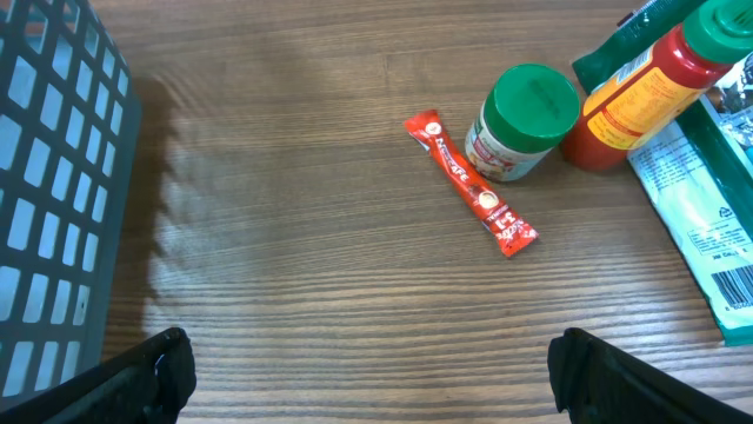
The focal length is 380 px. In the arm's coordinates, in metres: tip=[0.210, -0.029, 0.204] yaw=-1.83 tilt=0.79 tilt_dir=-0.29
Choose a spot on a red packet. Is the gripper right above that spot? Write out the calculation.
Red packet: pixel (513, 231)
Where the gripper would land: (366, 346)
Gap right in the picture ≈ 0.123 m
Gap up in the picture ≈ 0.093 m
Picture right, in the arm's axes = (cos(yaw), sin(yaw)) = (cos(-1.83), sin(-1.83)) = (-0.256, -0.967)
Picture up, in the arm's axes = (-sin(yaw), cos(yaw)) = (0.967, -0.256)
Move = gap right × picture right + gap up × picture up = 0.123 × (-0.256, -0.967) + 0.093 × (0.967, -0.256) = (0.058, -0.143) m
Target = tip + move = (0.210, -0.029) + (0.058, -0.143) = (0.268, -0.172) m
Distance to move = √(0.058² + (-0.143)²) = 0.154 m
Lined up (within 0.02 m)? 0.154 ≥ 0.02, so no
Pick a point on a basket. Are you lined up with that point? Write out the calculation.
Basket: pixel (72, 107)
Where the gripper would land: (366, 346)
Gap right in the picture ≈ -0.194 m
Gap up in the picture ≈ 0.145 m
Picture right, in the arm's axes = (cos(yaw), sin(yaw)) = (cos(-1.83), sin(-1.83)) = (-0.256, -0.967)
Picture up, in the arm's axes = (-sin(yaw), cos(yaw)) = (0.967, -0.256)
Move = gap right × picture right + gap up × picture up = -0.194 × (-0.256, -0.967) + 0.145 × (0.967, -0.256) = (0.190, 0.150) m
Target = tip + move = (0.210, -0.029) + (0.190, 0.150) = (0.400, 0.121) m
Distance to move = √(0.190² + 0.150²) = 0.242 m
Lined up (within 0.02 m)? 0.242 ≥ 0.02, so no
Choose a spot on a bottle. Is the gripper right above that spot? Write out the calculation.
Bottle: pixel (660, 83)
Where the gripper would land: (366, 346)
Gap right in the picture ≈ 0.195 m
Gap up in the picture ≈ 0.169 m
Picture right, in the arm's axes = (cos(yaw), sin(yaw)) = (cos(-1.83), sin(-1.83)) = (-0.256, -0.967)
Picture up, in the arm's axes = (-sin(yaw), cos(yaw)) = (0.967, -0.256)
Move = gap right × picture right + gap up × picture up = 0.195 × (-0.256, -0.967) + 0.169 × (0.967, -0.256) = (0.114, -0.232) m
Target = tip + move = (0.210, -0.029) + (0.114, -0.232) = (0.324, -0.261) m
Distance to move = √(0.114² + (-0.232)²) = 0.258 m
Lined up (within 0.02 m)? 0.258 ≥ 0.02, so no
